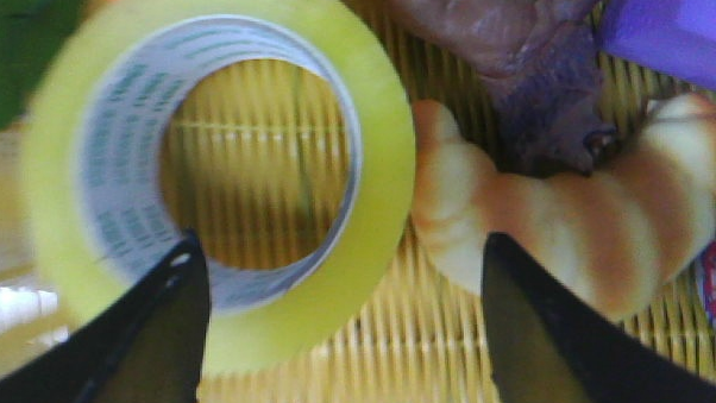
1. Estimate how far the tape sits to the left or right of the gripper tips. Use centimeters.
left by 7.0
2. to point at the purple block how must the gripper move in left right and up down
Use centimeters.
right by 9.9 and up by 3.7
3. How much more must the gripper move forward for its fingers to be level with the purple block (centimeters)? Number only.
8.1
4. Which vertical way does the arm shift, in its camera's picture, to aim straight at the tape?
up
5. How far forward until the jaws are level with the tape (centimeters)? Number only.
7.0
